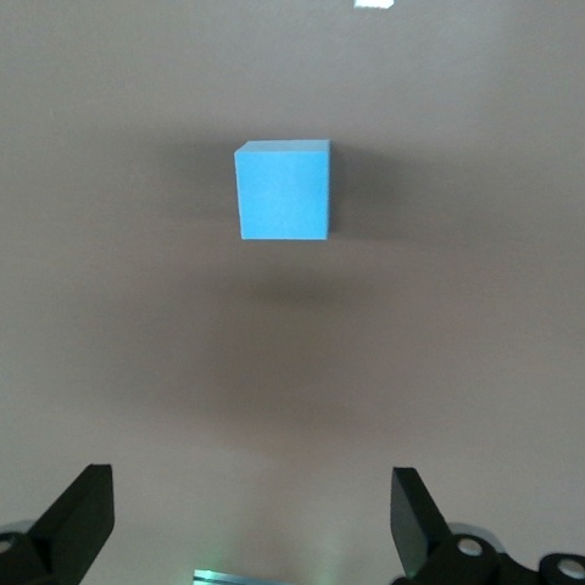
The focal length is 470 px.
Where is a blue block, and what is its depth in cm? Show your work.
Location: (282, 173)
Endpoints: (238, 190), (328, 190)
Size in pixels = 328 - 238 = 90 px
Physical size: about 5.9 cm
Depth = focal length * physical size / size in pixels = 470 * 5.9 / 90 = 30.8 cm
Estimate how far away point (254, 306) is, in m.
0.425
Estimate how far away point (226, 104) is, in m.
0.350
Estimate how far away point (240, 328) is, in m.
0.437
